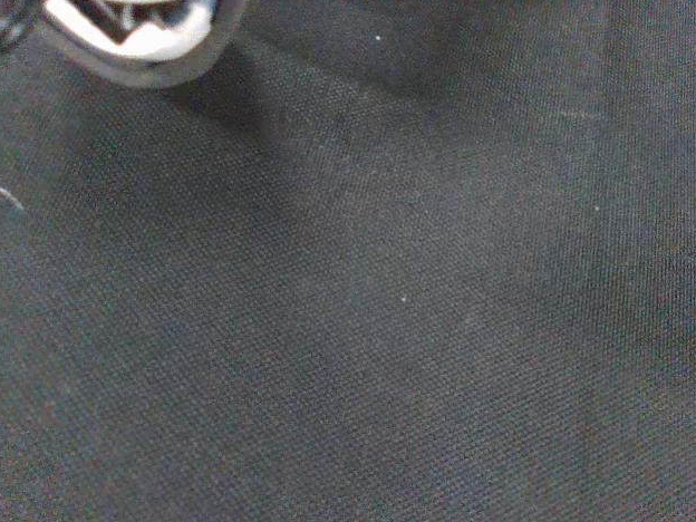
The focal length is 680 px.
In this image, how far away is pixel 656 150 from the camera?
13.6 centimetres

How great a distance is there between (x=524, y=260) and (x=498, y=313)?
1.2 cm

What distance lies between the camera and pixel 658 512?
0.107m

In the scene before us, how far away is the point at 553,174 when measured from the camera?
12.9cm

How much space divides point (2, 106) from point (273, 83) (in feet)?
0.149

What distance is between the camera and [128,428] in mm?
97

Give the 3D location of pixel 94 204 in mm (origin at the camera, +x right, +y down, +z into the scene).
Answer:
(-40, -9, 110)

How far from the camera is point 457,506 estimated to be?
0.333 ft

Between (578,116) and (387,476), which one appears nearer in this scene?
(387,476)

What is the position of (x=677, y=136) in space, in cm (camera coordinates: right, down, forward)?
(6.6, -2.5, 13.8)

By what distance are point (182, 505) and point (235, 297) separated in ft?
0.103

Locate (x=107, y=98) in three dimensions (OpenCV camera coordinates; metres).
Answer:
(-0.041, -0.028, 0.118)

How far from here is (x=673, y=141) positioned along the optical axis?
0.137 metres

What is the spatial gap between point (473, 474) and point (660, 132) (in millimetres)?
80

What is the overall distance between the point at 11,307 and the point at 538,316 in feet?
0.273

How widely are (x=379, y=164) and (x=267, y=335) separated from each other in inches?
1.49

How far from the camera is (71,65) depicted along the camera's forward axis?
0.391 feet

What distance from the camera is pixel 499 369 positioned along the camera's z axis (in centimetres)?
11.1

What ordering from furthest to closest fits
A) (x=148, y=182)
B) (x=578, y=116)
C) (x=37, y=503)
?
(x=578, y=116) > (x=148, y=182) > (x=37, y=503)

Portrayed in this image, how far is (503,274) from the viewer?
0.388 feet

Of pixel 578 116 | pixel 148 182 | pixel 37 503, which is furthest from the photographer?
pixel 578 116

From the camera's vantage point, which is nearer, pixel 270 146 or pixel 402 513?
pixel 402 513
